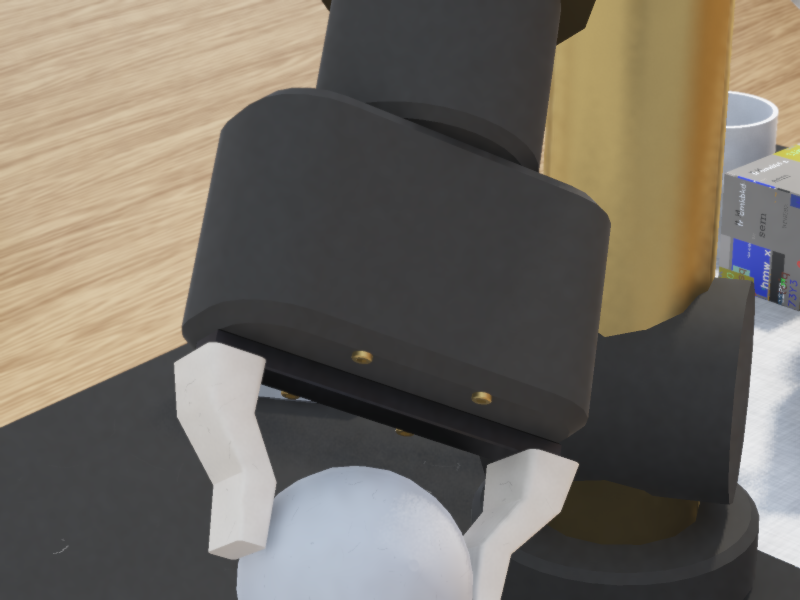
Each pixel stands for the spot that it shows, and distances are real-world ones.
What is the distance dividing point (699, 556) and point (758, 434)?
0.201m

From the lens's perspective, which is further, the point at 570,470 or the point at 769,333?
the point at 769,333

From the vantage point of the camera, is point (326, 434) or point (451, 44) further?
point (326, 434)

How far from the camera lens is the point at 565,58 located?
35.95 inches

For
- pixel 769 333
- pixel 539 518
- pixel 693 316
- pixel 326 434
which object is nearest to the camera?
pixel 539 518

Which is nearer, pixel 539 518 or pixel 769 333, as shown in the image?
pixel 539 518

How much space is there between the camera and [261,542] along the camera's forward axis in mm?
486

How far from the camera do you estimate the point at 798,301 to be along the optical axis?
4.229 feet

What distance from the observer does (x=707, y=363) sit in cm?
91.5

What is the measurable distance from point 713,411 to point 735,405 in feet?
0.054

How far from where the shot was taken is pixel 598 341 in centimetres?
92.7

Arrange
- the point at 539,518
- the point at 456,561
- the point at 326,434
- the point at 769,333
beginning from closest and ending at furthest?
1. the point at 456,561
2. the point at 539,518
3. the point at 326,434
4. the point at 769,333

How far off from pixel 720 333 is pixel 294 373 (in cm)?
44.5

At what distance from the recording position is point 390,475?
0.501 meters

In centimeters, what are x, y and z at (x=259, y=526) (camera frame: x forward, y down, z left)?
(48.6, 5.3, 3.3)

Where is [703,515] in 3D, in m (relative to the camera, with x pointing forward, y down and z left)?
(0.988, 0.102, -0.143)

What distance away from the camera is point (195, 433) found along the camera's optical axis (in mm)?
500

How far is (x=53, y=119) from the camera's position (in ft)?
15.166

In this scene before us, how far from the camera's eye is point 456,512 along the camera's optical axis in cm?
106.3

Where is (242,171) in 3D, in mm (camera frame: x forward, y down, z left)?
(509, -31, 38)

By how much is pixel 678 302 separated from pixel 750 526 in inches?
4.89

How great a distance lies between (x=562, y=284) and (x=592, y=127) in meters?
0.388

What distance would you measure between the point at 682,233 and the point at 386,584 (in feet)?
1.535
